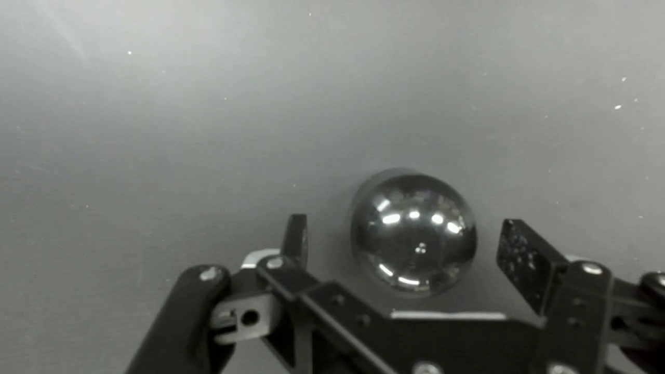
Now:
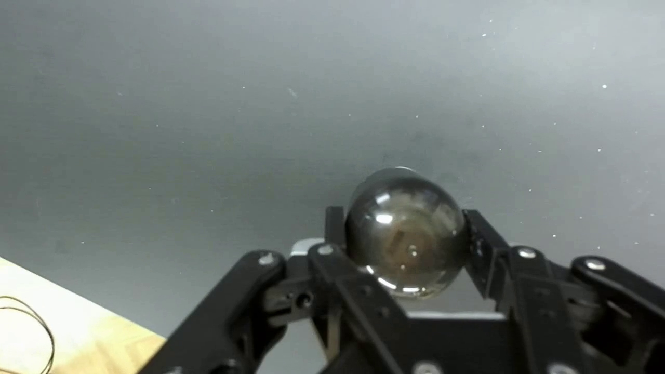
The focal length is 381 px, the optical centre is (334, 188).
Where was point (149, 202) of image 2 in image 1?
out of view
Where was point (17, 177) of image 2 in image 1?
out of view
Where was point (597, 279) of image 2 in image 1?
on the gripper
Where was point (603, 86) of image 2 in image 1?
out of view
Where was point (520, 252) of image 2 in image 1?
on the gripper
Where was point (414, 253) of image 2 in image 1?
moved
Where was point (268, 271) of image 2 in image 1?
on the gripper
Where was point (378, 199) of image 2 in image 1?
moved
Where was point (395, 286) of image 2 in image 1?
moved
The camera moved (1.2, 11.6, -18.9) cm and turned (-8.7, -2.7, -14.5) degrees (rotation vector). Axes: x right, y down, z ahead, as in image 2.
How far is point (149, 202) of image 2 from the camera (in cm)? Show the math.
Same point in image 1: out of view, so can't triangulate
Estimated depth ~ 45.5 cm
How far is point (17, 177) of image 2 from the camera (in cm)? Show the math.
Same point in image 1: out of view, so can't triangulate
Estimated depth ~ 47.2 cm
